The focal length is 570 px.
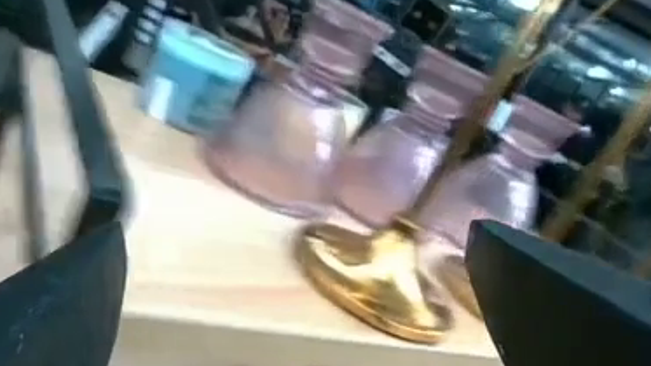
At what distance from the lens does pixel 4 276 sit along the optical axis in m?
0.336

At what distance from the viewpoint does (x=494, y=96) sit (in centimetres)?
21.0

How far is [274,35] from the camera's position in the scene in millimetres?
1946

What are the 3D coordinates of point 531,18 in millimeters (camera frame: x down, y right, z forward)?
(-56, 69, 199)

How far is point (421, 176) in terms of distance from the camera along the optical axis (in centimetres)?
31.4

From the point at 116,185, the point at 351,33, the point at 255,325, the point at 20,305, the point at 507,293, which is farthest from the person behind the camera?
the point at 351,33

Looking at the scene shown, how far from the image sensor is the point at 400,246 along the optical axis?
0.717 feet

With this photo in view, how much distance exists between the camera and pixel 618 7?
161.58 inches

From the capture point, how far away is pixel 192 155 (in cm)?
25.6

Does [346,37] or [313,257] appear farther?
[346,37]

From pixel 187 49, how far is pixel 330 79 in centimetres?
7.1

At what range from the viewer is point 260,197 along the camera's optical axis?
0.803ft

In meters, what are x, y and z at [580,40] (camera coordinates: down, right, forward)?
(-1.011, 1.780, 4.197)

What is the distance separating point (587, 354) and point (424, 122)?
236mm

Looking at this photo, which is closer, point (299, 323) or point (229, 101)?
point (299, 323)

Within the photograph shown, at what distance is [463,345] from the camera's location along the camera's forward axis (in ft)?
0.732

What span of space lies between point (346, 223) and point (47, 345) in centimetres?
21.1

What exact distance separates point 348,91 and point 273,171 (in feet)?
0.176

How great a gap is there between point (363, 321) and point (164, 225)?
7.5 centimetres

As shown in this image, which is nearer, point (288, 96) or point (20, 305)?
point (20, 305)

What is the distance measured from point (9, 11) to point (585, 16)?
4.143 meters

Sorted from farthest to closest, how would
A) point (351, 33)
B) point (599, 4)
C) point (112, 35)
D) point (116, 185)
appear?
point (599, 4) > point (112, 35) > point (351, 33) > point (116, 185)

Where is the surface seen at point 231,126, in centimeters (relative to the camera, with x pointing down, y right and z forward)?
(-2.6, -4.3, 25.5)
